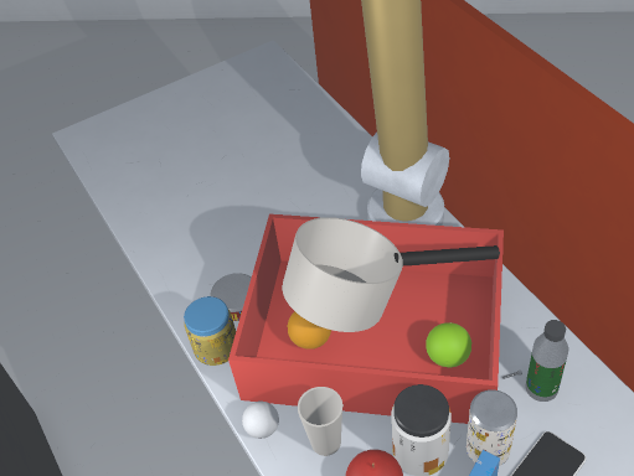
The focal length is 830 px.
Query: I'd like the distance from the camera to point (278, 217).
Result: Approx. 1.44 m.
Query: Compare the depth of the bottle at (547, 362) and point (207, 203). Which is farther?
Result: Point (207, 203).
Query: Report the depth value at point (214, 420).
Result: Approx. 2.32 m.
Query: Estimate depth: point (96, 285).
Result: Approx. 2.68 m.
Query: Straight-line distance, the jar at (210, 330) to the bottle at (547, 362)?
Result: Approx. 0.52 m.
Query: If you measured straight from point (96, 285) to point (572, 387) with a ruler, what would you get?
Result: Approx. 1.77 m.
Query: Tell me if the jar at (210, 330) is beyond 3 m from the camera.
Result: No.
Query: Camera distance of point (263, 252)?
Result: Approx. 1.39 m.
